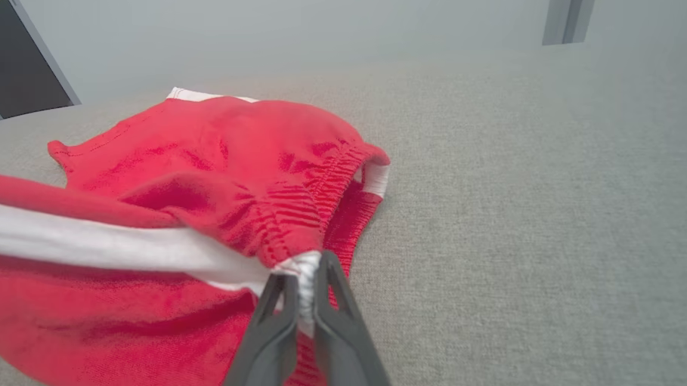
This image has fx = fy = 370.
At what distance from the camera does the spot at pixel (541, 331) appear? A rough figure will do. around 6 in
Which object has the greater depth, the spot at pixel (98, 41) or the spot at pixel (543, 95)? the spot at pixel (98, 41)
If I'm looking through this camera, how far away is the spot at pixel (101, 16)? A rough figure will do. around 25 in
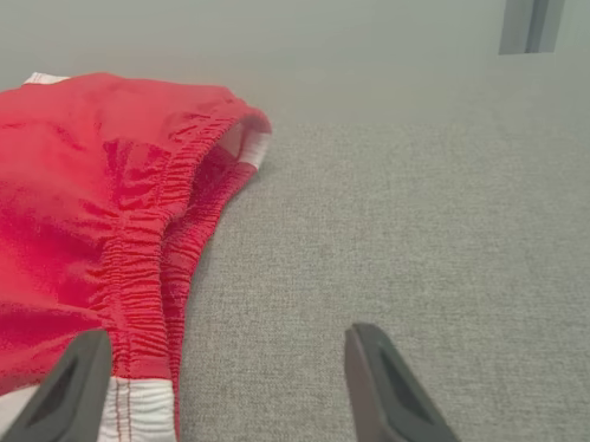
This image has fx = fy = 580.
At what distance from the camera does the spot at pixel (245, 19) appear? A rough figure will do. around 28 in
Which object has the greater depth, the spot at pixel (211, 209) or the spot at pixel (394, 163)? the spot at pixel (394, 163)
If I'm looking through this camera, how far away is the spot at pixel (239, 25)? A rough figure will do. around 28 in
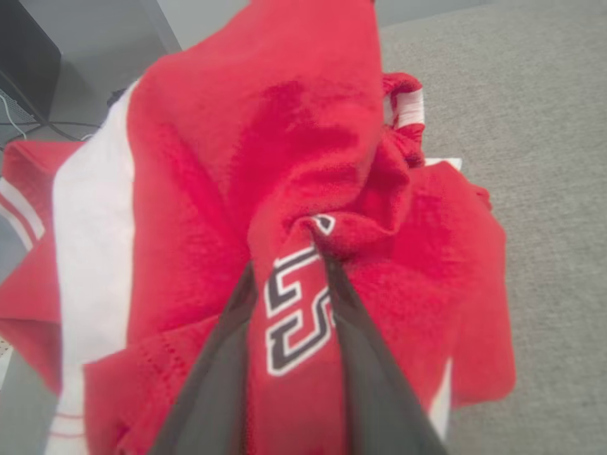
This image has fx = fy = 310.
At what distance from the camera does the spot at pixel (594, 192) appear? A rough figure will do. around 6 in
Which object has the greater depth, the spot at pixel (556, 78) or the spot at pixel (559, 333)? the spot at pixel (556, 78)
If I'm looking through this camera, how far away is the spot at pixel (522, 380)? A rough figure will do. around 5 in
